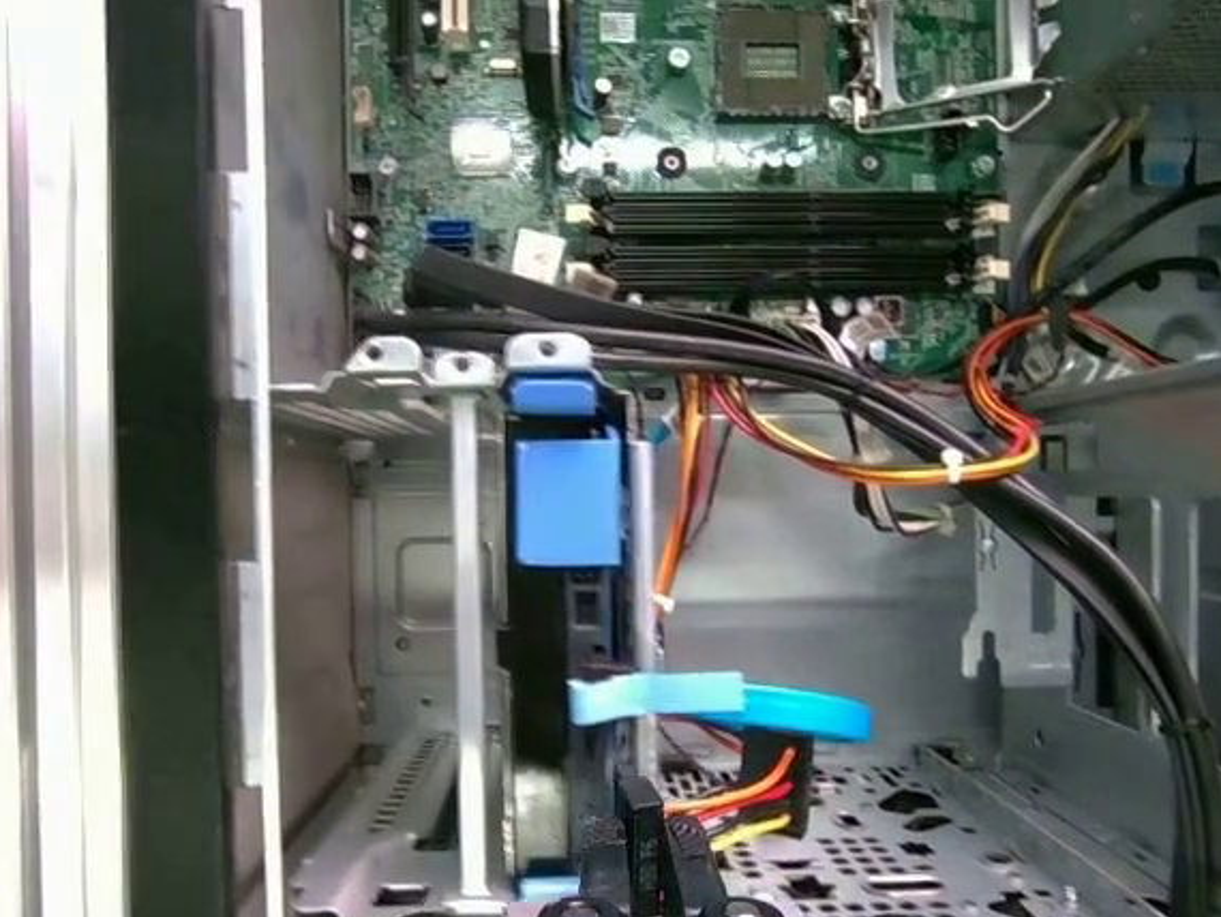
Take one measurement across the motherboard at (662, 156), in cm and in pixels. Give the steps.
Real size ≈ 23.5 cm
Opposite edges: (349, 117), (981, 197)
Size in pixels = sqrt((981 - 349)^2 + (197 - 117)^2) = 637 px
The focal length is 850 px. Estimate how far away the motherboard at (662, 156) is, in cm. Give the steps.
Depth = focal length * real size / size in pixels = 850 * 23.5 / 637 = 31.4 cm
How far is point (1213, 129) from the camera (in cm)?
32.2
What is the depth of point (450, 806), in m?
0.25
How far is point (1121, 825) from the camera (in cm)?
25.8
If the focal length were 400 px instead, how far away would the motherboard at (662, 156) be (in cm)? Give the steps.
Depth = focal length * real size / size in pixels = 400 * 23.5 / 637 = 14.8 cm
